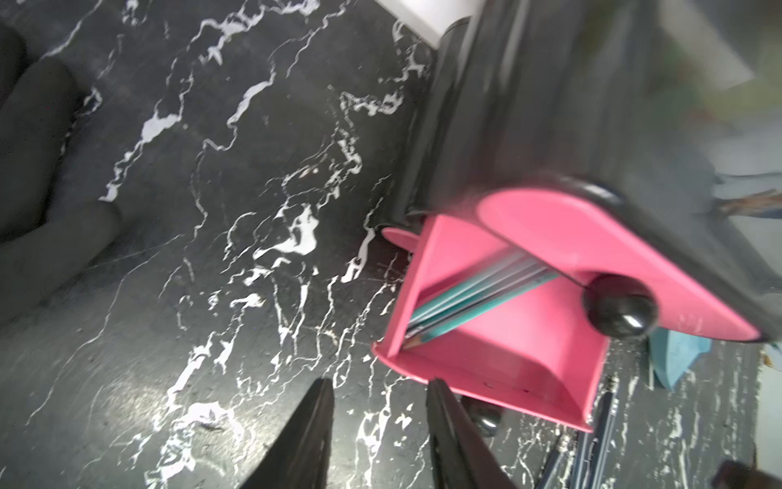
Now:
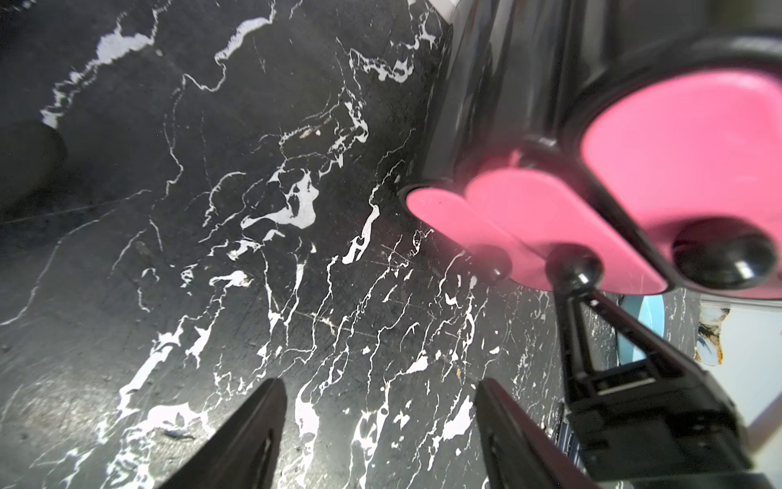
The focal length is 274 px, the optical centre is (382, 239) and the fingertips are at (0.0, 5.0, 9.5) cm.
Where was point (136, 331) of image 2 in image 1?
[177, 345]
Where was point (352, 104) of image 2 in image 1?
[346, 141]
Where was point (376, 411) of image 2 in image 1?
[379, 412]
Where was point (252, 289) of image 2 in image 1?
[265, 309]
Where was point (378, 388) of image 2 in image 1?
[380, 392]
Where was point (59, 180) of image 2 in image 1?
[121, 235]
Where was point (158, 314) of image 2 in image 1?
[193, 332]
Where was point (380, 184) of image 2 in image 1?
[375, 209]
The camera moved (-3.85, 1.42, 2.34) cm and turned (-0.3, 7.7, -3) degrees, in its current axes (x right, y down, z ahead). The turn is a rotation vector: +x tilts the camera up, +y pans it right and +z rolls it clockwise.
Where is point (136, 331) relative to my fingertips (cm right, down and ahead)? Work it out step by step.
In image 1: (177, 345)
Lens distortion: small
With the camera's turn undone = (177, 345) rotated by (0.3, -7.7, 3) degrees = (107, 343)
Parallax in x = 107 - 136 = -29 px
Pixels from centre = 107 - 382 = -275 px
Depth = (focal length · move right - pixels from centre · move ahead) / parallax = (274 · (-3.85) - (-275) · 2.34) / (-29) = (-1054.9 - (-643.5)) / (-29) = -411.4 / (-29) = 14.2 cm
Right of the camera ≈ -12.8 cm
Down from the camera ≈ 4.6 cm
Offset = (right, down, depth) - fingertips = (-12.8, 4.6, 14.2) - (0.0, 5.0, 9.5) = (-12.8, -0.4, 4.7) cm
Between the fingers? no
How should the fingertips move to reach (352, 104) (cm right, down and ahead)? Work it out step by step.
In image 1: (346, 141)
Lens distortion: small
With the camera's turn undone = (346, 141) rotated by (0.3, -7.7, 3) degrees = (313, 134)
Parallax in x = 313 - 352 = -39 px
Pixels from centre = 313 - 382 = -69 px
Depth = (focal length · move right - pixels from centre · move ahead) / parallax = (274 · (-3.85) - (-69) · 2.34) / (-39) = (-1054.9 - (-161.46)) / (-39) = -893.44 / (-39) = 22.9 cm
Right of the camera ≈ -2.4 cm
Down from the camera ≈ -10.5 cm
Offset = (right, down, depth) - fingertips = (-2.4, -10.5, 22.9) - (0.0, 5.0, 9.5) = (-2.4, -15.5, 13.4) cm
Between the fingers? no
